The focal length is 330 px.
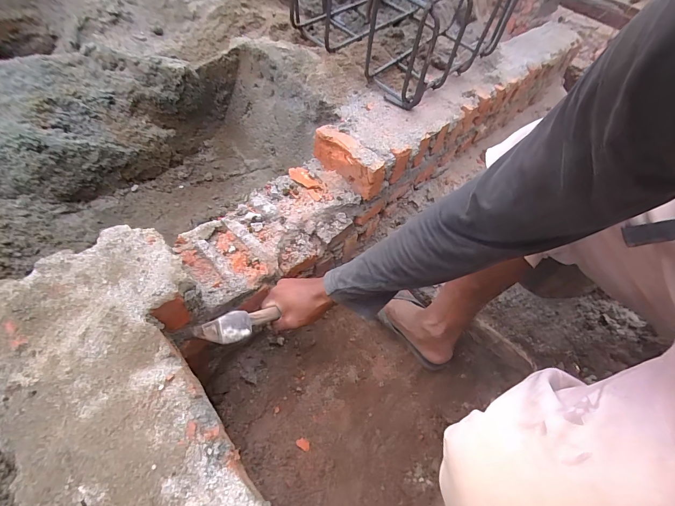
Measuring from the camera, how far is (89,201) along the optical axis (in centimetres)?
74.8

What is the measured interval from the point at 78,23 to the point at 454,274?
3.197 feet

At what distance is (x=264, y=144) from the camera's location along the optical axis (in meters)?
0.86

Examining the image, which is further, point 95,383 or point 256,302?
point 256,302

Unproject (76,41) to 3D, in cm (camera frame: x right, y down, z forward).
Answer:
(-61.4, -49.8, 77.8)

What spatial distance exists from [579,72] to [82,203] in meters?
2.04

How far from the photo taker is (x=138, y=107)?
78.0cm

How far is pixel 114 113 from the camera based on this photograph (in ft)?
2.47

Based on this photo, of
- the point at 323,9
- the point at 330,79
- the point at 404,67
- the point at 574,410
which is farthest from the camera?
the point at 323,9

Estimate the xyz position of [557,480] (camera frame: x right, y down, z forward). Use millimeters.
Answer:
(160, 165, 241)

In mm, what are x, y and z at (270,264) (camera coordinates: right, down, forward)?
(-110, 19, 546)

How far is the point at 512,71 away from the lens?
2.857ft

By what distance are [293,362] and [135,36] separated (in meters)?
0.86

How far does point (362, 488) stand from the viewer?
21.68 inches

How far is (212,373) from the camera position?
597mm

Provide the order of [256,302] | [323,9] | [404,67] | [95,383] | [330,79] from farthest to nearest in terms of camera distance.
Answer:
1. [323,9]
2. [404,67]
3. [330,79]
4. [256,302]
5. [95,383]

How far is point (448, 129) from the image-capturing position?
0.72 meters

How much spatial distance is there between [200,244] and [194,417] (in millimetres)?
277

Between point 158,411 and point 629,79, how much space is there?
0.45 metres

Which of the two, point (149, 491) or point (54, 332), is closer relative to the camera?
point (149, 491)

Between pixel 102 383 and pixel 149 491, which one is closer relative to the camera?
pixel 149 491

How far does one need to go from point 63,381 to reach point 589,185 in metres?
0.50

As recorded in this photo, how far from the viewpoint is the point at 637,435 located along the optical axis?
0.24 metres
